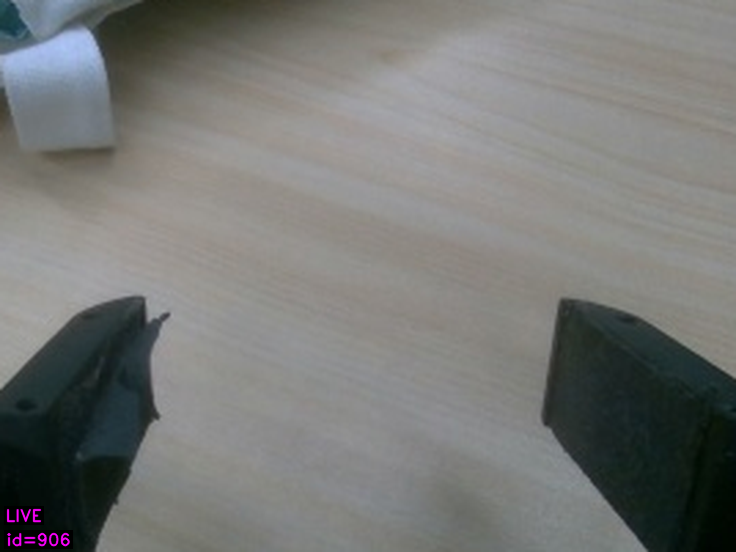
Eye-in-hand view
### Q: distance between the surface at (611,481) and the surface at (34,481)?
~77 millimeters

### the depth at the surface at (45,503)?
I'd say 63 millimeters.

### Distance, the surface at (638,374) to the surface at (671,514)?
Roughly 17 millimeters in a straight line.

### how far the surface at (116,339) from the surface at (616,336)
roughly 71 millimeters

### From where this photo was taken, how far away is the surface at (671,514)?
77 millimeters, roughly.

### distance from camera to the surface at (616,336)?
89 millimeters from the camera.

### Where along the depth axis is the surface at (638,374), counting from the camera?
It's about 83 millimeters away.

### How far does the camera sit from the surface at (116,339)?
Close to 81 millimeters.

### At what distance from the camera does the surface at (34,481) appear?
Around 62 millimeters.

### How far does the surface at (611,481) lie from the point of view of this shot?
About 89 millimeters.

